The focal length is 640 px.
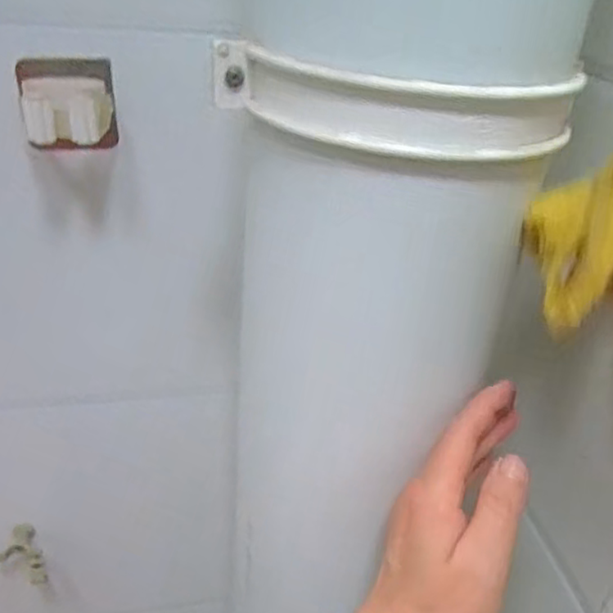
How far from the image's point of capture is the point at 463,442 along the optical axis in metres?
0.338

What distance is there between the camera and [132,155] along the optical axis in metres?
0.452

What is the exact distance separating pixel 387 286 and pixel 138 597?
1.670ft

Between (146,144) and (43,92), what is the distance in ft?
0.294

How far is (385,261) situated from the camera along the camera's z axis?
38.7cm

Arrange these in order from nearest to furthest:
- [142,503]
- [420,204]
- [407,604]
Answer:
[407,604] < [420,204] < [142,503]

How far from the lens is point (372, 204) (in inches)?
14.82

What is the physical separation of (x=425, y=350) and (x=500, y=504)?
4.33 inches

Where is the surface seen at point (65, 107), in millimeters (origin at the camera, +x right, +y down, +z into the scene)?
(-143, -118, 381)

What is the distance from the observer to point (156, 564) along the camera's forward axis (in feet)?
2.310

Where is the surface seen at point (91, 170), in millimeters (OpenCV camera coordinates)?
(-150, -95, 447)

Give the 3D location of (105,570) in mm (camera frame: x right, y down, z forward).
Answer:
(-212, 278, 673)

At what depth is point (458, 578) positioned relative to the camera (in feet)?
0.992

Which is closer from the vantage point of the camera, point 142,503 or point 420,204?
point 420,204

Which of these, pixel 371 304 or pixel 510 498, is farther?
pixel 371 304

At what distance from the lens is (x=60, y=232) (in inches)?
18.64

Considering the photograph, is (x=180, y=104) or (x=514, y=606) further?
(x=514, y=606)

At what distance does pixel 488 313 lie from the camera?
383mm

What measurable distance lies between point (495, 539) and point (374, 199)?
19.4cm

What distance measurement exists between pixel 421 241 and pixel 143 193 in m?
0.216

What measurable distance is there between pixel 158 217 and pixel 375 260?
192 millimetres

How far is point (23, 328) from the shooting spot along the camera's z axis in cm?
54.6

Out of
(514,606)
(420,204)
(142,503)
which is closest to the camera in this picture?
(420,204)
